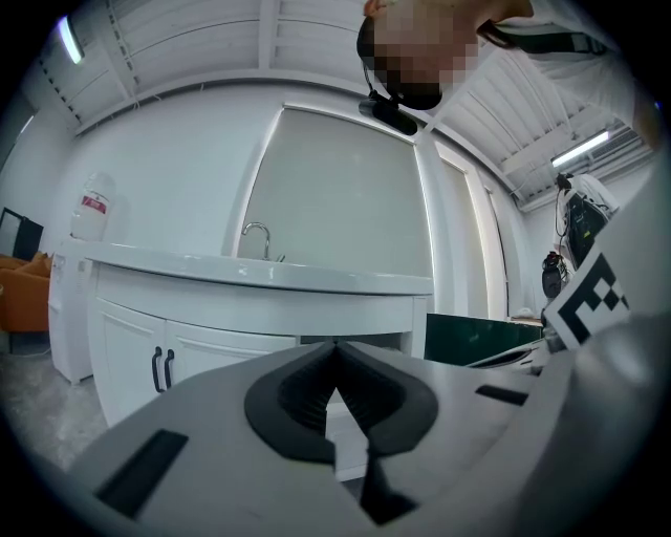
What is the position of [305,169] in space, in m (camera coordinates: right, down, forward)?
(-0.224, -0.755, 1.102)

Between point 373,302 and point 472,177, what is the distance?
2666mm

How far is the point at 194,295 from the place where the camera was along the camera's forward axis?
10.07 inches

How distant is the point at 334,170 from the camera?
3.819ft

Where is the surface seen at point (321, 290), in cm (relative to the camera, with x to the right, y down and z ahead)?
(-2.7, 4.7, 31.4)

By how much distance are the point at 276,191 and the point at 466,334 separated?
50.23 inches

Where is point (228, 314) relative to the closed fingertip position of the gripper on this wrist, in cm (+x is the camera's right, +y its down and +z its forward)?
(-21.7, 4.0, 16.0)

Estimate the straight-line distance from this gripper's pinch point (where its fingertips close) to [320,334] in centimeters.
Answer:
22.1

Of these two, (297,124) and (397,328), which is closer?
(397,328)

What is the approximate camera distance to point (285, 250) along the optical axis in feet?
3.180

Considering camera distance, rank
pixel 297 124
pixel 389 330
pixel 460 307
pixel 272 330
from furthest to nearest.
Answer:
pixel 297 124 → pixel 460 307 → pixel 389 330 → pixel 272 330

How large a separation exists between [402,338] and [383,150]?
1.710m

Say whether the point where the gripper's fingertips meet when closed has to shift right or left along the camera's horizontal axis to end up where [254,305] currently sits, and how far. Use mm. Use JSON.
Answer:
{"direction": "left", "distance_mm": 166}

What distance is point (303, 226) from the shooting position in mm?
1023

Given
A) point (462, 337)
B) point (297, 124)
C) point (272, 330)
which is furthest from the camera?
point (297, 124)

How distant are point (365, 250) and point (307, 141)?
1.081m

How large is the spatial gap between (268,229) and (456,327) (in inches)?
42.39

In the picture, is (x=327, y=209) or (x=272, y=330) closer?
(x=272, y=330)

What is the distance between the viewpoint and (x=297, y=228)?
101.0 cm

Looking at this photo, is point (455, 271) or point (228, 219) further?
point (455, 271)

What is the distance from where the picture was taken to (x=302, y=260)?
98.5 centimetres

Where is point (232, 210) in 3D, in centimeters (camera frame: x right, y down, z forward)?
(-56.8, -31.4, 76.3)

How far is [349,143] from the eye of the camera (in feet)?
4.156

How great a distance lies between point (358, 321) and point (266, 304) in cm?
19.6

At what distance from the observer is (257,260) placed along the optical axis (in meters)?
0.283

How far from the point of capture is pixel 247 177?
2.882 feet

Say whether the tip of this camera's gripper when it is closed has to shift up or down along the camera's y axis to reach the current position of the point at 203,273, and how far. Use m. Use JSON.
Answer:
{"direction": "up", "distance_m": 0.041}
